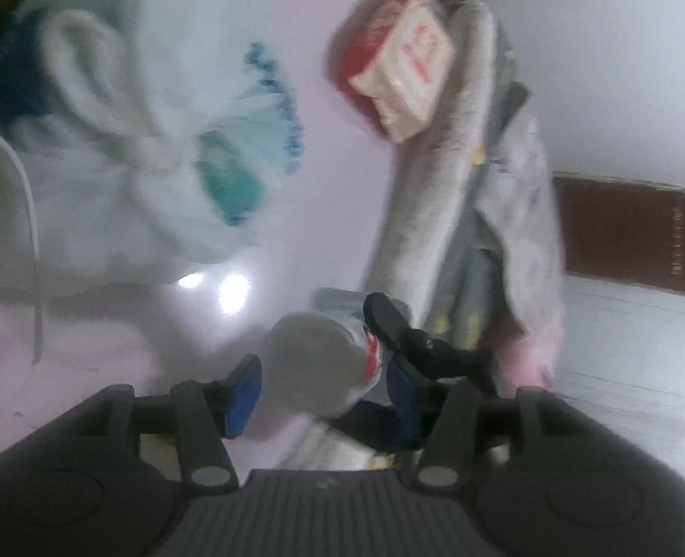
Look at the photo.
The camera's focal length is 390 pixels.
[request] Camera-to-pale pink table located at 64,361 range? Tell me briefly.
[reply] Depth: 19.0 centimetres.
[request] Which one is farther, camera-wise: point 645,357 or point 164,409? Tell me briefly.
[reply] Point 645,357.
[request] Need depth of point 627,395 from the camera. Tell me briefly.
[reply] Somewhere near 191.2 centimetres.
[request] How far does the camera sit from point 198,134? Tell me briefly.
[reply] Close to 15.2 centimetres.
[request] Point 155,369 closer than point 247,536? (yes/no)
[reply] no
